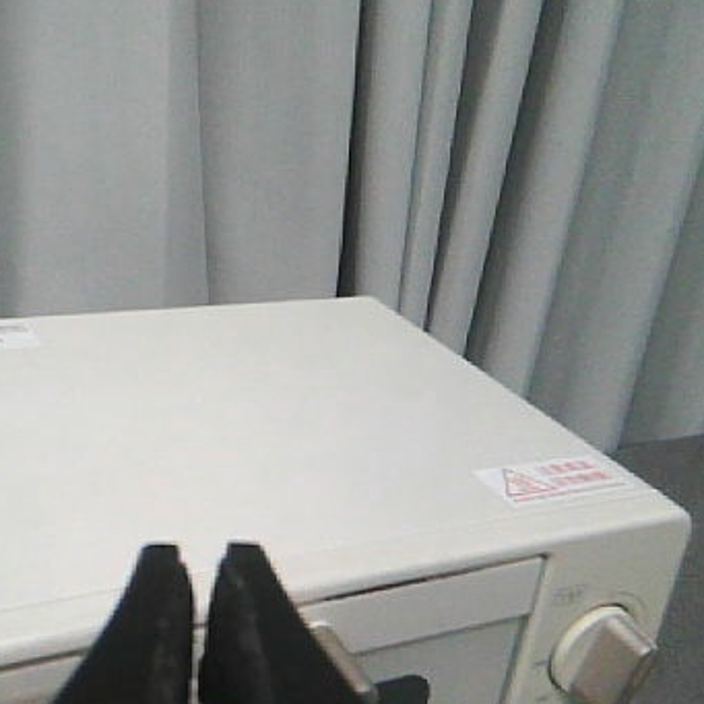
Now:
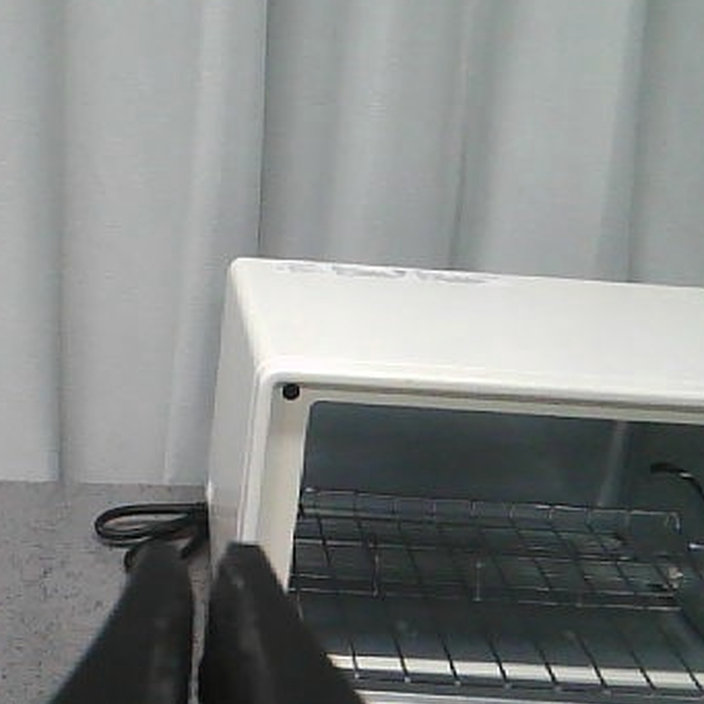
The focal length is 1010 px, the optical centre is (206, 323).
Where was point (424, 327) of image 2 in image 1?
out of view
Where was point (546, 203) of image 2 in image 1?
[87, 187]
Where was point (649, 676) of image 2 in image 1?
out of view
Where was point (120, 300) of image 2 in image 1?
out of view
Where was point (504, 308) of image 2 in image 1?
[14, 404]
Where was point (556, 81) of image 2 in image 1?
[80, 16]
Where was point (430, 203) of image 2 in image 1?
out of view
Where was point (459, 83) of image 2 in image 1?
out of view
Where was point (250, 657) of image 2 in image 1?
on the gripper
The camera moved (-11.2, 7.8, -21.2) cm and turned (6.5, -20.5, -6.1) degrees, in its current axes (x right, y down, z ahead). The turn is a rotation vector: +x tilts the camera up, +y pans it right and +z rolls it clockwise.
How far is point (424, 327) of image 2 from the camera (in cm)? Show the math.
Same point in image 1: out of view, so can't triangulate
Estimated depth ≈ 52.5 cm
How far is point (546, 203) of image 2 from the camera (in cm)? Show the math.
Same point in image 1: (87, 187)
Lens distortion: small
Without the rotation = (87, 187) rotated by (-6.5, 20.5, 6.1) degrees = (462, 309)
Disparity in y = 309 - 203 = 106 px
Pixels from centre = 309 - 323 = -14 px
Depth = (focal length · move down - pixels from centre · move ahead) / disparity = (1010 · 7.8 - (-14) · (-21.2)) / 106 = (7878 - 296.8) / 106 = 7581.2 / 106 = 71.5 cm
